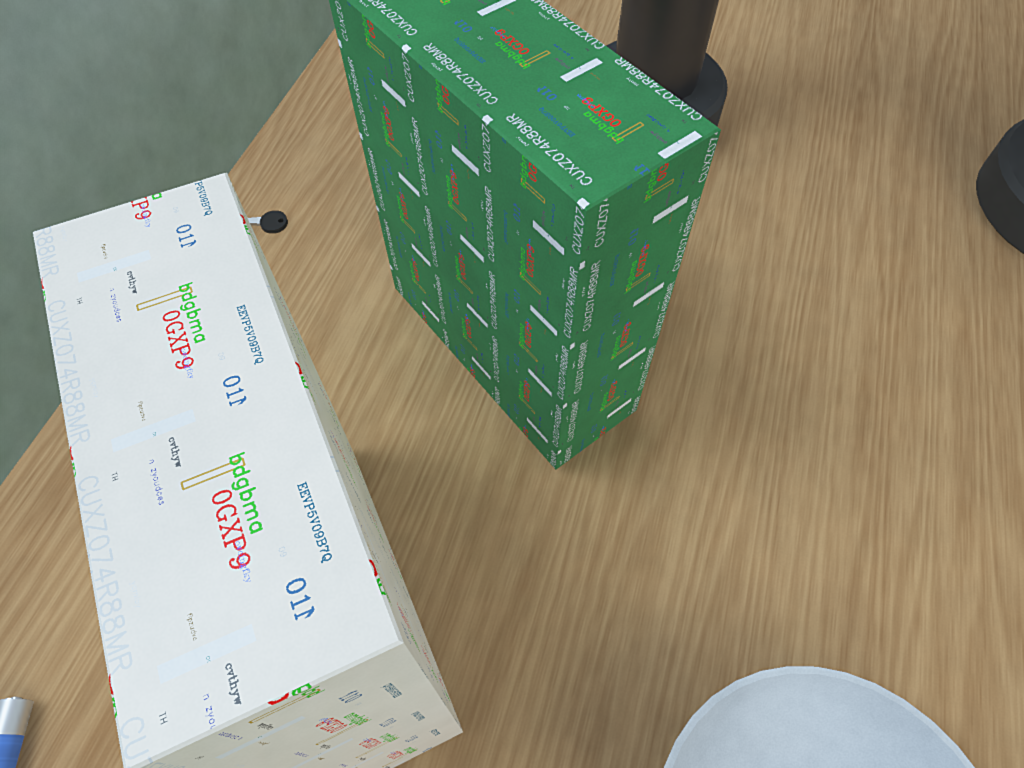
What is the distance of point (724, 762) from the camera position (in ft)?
1.045

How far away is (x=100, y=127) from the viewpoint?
75.8 centimetres

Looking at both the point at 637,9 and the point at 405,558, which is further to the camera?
the point at 637,9

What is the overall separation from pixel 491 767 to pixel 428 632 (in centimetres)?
6.8

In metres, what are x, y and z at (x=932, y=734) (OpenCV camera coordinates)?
(0.176, 0.147, 0.300)

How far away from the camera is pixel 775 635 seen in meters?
0.356

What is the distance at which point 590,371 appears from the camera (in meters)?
0.329

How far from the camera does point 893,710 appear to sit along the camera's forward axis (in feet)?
1.010

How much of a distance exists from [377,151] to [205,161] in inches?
27.32

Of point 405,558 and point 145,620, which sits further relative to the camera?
point 405,558

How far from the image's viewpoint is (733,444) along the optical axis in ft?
1.344

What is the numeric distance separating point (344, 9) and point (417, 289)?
16.6 centimetres

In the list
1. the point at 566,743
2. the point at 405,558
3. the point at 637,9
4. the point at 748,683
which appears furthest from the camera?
the point at 637,9

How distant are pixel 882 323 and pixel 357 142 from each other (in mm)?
388

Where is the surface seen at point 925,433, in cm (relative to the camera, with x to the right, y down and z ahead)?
(23.8, 2.8, 41.3)

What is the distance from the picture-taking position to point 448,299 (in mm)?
390

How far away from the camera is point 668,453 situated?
1.335ft

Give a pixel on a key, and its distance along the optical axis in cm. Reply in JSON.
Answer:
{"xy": [270, 221], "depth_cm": 49.4}
